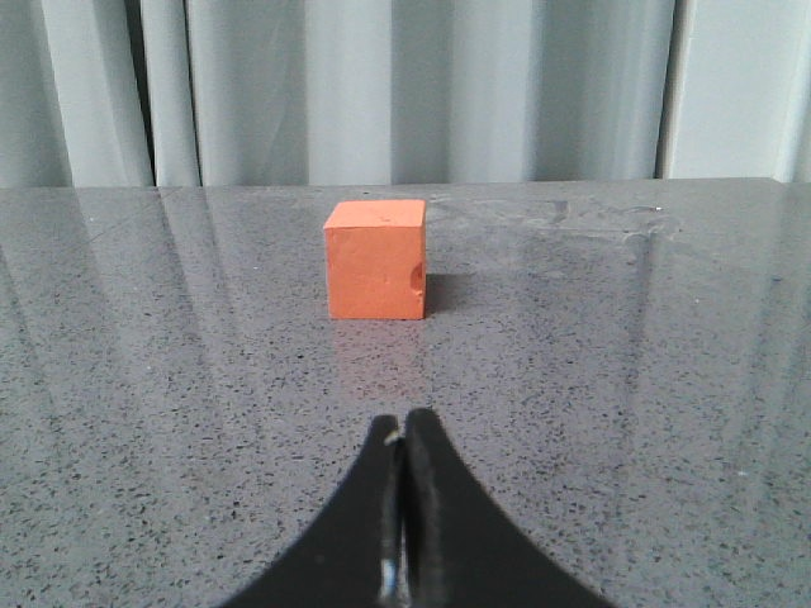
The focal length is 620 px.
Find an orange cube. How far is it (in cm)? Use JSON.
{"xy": [375, 237], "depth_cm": 37.3}
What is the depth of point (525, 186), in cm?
69.8
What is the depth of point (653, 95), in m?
0.68
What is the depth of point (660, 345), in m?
0.35
